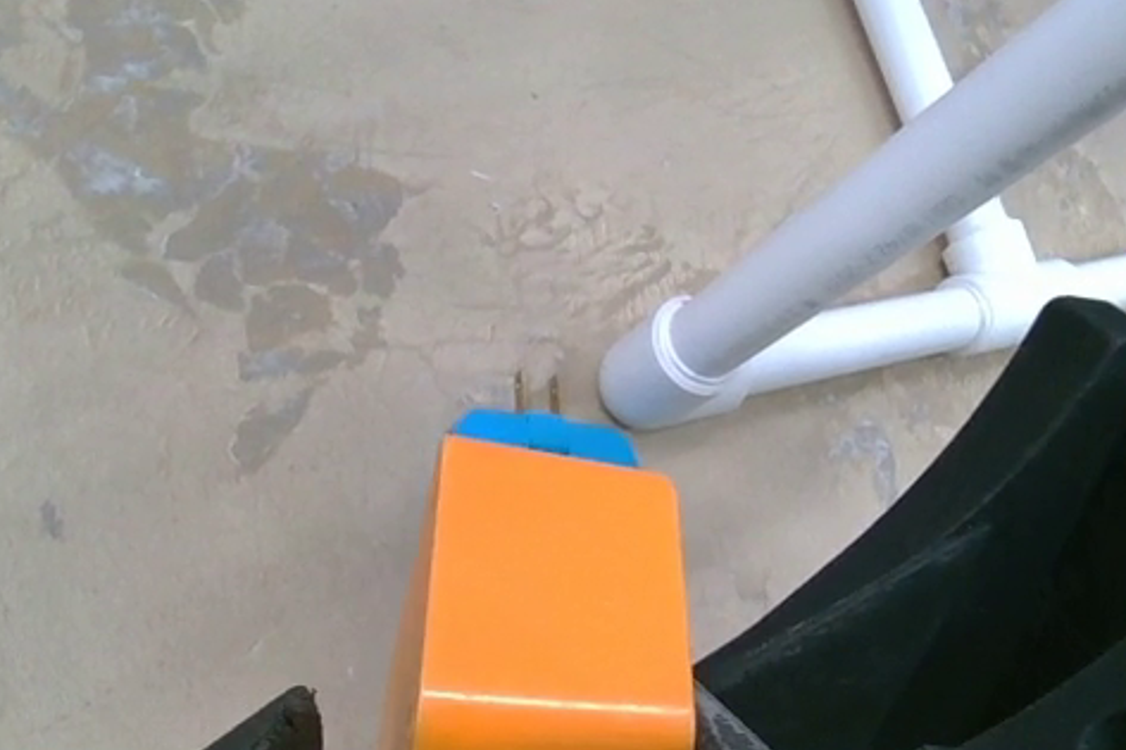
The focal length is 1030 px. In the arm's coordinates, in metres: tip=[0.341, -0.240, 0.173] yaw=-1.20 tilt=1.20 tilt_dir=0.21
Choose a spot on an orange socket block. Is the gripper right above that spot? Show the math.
Orange socket block: at (536, 734)
Where the gripper would land: (494, 695)
Error right in the picture ≈ -0.009 m (measured in the arm's xy plane; from this camera angle, the point appears right of the landing spot)
Error up in the picture ≈ -0.010 m
Picture right, in the arm's axes = (cos(yaw), sin(yaw)) = (cos(-1.20), sin(-1.20)) = (0.362, -0.932)
Picture up, in the arm's axes = (-sin(yaw), cos(yaw)) = (0.932, 0.362)
Move = error right × picture right + error up × picture up = -0.009 × (0.362, -0.932) + (-0.010) × (0.932, 0.362) = (-0.013, 0.005) m
Target = tip + move = (0.341, -0.240) + (-0.013, 0.005) = (0.328, -0.235) m
Distance to move = √((-0.013)² + 0.005²) = 0.014 m
Lined up (within 0.02 m)? 0.014 < 0.02, so yes
